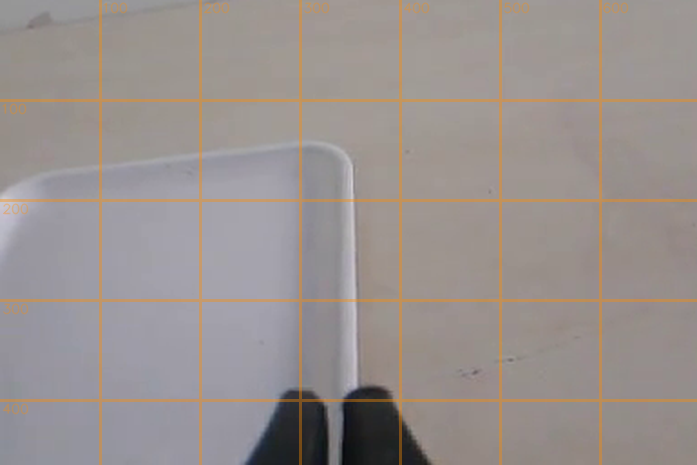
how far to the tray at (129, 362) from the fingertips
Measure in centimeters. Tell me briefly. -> Around 28.3 cm to the tray at (129, 362).
